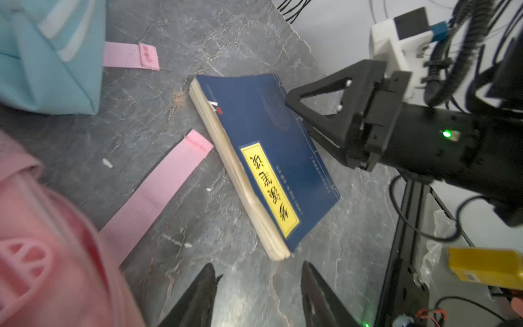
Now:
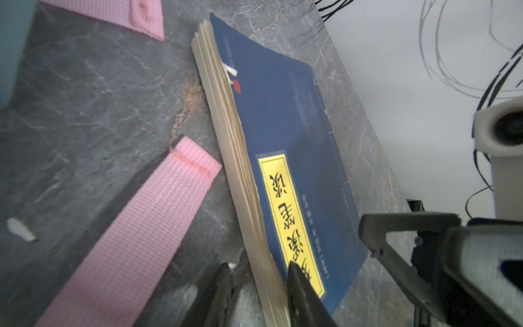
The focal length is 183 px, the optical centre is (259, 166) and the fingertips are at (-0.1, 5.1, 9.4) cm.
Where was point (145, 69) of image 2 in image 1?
[151, 88]
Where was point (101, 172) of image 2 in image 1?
[135, 140]
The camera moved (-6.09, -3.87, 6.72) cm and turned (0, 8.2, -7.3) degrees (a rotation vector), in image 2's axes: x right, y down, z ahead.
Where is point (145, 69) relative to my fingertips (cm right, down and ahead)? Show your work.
In image 1: (151, 88)
Lens distortion: small, but non-square pixels can throw off triangulation
Estimated depth: about 9.6 cm
Right of the camera: about -6.0 cm
Down from the camera: about -4.7 cm
Offset = (right, down, depth) - fingertips = (-6.0, -4.7, 9.6) - (-0.1, 5.1, 9.4) = (-5.9, -9.8, 0.2) cm
If I closed now, would that point be between the fingertips? no
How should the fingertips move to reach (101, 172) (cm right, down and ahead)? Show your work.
In image 1: (135, 140)
Lens distortion: small
Without the rotation = (135, 140) rotated by (0, -8.2, 7.3) degrees = (98, 118)
Shift in y = 118 - 172 = -54 px
Pixels from centre = 118 - 166 = -48 px
Depth = (focal length * move down - pixels from centre * move ahead) / shift = (183 * (-3.87) - (-48) * 6.72) / (-54) = (-708.21 - (-322.56)) / (-54) = -385.65 / (-54) = 7.1 cm
Right of the camera = (x - centre x) * depth / focal length = (101 - 259) * 7.1 / 183 = -6.1 cm
Down from the camera = (y - centre y) * depth / focal length = (172 - 166) * 7.1 / 183 = 0.2 cm
Offset = (right, down, depth) - fingertips = (-6.1, 0.2, 7.1) - (-0.1, 5.1, 9.4) = (-6.0, -4.9, -2.3) cm
If I closed now, would that point be between the fingertips? no
